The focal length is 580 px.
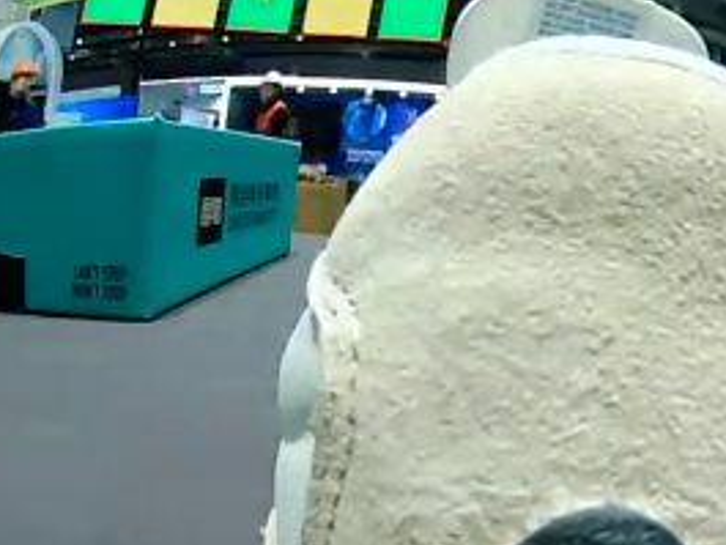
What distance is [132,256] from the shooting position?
394 mm

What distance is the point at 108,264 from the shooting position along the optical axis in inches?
15.64

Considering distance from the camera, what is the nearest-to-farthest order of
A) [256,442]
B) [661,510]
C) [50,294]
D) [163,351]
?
[661,510]
[256,442]
[163,351]
[50,294]

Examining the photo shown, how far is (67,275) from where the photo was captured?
1.324ft

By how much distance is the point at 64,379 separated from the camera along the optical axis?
11.16 inches

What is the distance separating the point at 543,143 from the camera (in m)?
0.060

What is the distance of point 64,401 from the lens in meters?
0.257

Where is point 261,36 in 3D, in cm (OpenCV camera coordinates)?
(-124.8, -258.7, 600.0)

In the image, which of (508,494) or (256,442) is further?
(256,442)

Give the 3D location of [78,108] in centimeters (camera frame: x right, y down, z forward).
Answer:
(-335.9, -197.1, 591.6)

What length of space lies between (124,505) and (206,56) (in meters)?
6.659

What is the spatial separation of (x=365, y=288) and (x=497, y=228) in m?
0.016

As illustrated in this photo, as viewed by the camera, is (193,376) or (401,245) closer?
(401,245)

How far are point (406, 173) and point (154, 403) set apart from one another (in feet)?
0.755

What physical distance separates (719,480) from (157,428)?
0.751 feet

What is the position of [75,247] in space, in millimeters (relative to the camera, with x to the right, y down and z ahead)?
(-219, -28, 400)

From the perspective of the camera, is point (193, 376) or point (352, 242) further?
point (193, 376)

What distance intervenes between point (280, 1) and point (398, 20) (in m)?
1.337

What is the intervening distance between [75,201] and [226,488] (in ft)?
0.970

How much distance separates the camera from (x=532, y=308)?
5.6cm

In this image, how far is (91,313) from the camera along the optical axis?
0.405m

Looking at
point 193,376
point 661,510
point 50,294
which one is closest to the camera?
point 661,510

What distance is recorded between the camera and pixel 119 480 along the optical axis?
0.189 m
